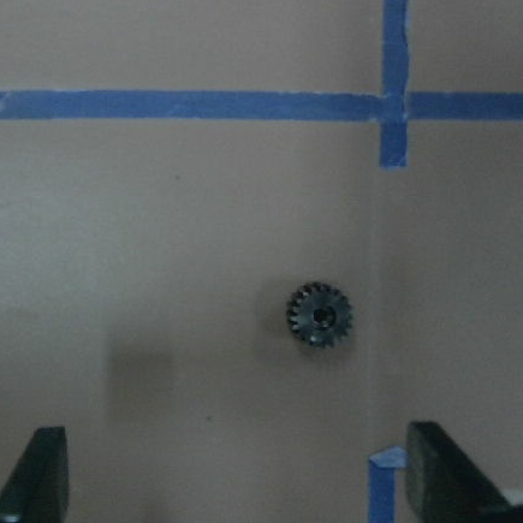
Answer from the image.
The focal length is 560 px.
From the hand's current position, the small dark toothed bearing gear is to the right.
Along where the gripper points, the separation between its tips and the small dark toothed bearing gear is 0.04 m.
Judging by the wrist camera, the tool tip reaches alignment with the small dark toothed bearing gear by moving up.
